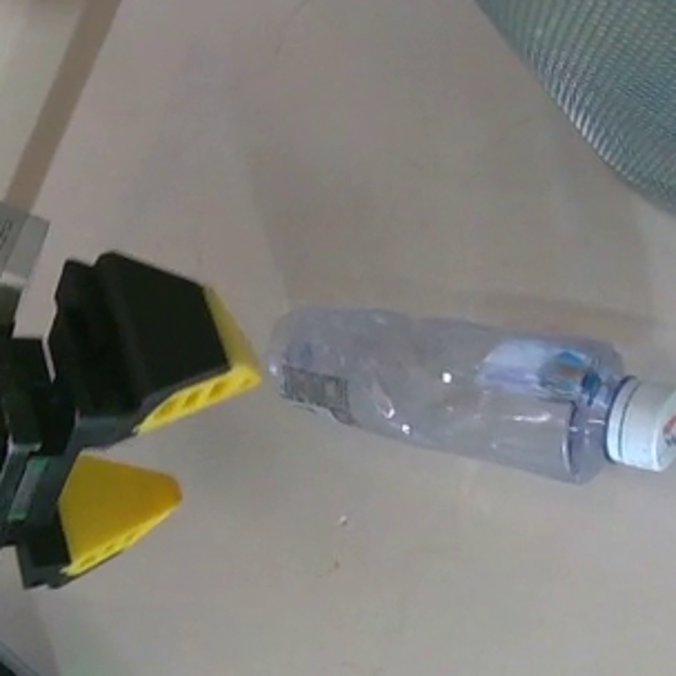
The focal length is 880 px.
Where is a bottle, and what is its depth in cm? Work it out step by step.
Pixel: (468, 388)
Opposite edges: (461, 455), (492, 327)
Apparent span = sqrt((492 - 461)**2 + (455 - 327)**2) = 132 px
Actual span ~ 5.3 cm
Distance = focal length * actual span / apparent span = 880 * 5.3 / 132 = 35.3 cm
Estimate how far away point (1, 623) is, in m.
0.55
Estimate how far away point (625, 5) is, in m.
0.22
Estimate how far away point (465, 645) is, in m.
0.37
